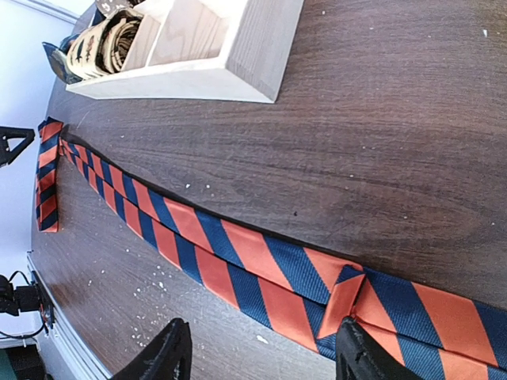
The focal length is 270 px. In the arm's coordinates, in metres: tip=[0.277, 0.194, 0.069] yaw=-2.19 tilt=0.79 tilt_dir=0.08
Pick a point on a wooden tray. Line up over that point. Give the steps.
Wooden tray: at (198, 49)
Going straight down, the gripper lands at: (316, 299)
Error right in the picture ≈ -0.080 m
Error up in the picture ≈ 0.183 m
Picture right, in the arm's axes = (cos(yaw), sin(yaw)) = (cos(-2.19), sin(-2.19)) = (-0.580, -0.814)
Picture up, in the arm's axes = (-sin(yaw), cos(yaw)) = (0.814, -0.580)
Move = error right × picture right + error up × picture up = -0.080 × (-0.580, -0.814) + 0.183 × (0.814, -0.580) = (0.195, -0.041) m
Goal = tip + move = (0.277, 0.194) + (0.195, -0.041) = (0.472, 0.153) m
Distance to move = √(0.195² + (-0.041)²) = 0.199 m
Lined up before the move (within 0.02 m)? 0.199 ≥ 0.02, so no
